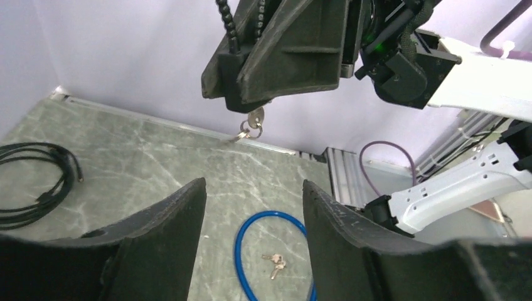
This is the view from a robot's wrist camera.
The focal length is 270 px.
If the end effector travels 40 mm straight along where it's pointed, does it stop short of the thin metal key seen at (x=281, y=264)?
Yes.

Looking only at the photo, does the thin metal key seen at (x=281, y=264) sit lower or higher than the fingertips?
Lower.

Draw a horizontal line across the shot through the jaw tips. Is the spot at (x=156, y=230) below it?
Yes.

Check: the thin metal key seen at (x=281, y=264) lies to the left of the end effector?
No.

